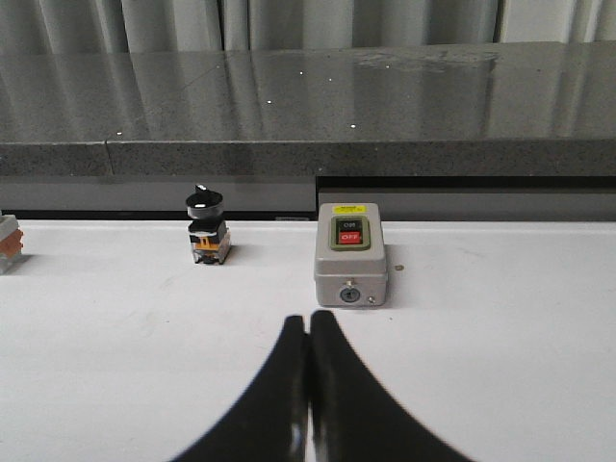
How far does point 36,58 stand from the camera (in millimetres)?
1018

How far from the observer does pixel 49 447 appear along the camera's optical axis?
289 millimetres

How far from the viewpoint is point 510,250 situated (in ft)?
1.503

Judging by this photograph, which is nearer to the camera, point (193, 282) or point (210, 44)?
point (193, 282)

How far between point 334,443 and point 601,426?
294 millimetres

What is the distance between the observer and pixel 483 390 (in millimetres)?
312

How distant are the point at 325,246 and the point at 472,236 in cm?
18.2

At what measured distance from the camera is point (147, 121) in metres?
0.564

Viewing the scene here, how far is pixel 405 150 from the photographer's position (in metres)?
0.470

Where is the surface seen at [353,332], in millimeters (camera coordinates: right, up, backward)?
(38, -87, -366)

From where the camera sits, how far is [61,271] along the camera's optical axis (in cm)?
46.1

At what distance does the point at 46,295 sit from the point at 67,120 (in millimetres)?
252

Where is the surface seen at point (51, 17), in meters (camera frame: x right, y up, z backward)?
(-0.560, 0.447, -1.057)

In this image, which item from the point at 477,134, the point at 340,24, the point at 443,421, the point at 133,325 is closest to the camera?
the point at 443,421

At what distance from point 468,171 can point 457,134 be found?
3.9cm

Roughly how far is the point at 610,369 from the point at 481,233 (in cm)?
18.8

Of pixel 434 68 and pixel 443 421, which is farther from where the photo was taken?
pixel 434 68

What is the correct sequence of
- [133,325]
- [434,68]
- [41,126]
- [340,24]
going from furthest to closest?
[340,24] > [434,68] > [41,126] > [133,325]

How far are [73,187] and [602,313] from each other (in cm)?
53.8

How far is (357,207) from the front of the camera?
440 mm

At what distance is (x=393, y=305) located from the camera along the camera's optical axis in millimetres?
393

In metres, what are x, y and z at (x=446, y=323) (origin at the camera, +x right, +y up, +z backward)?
(0.110, -0.081, -0.370)
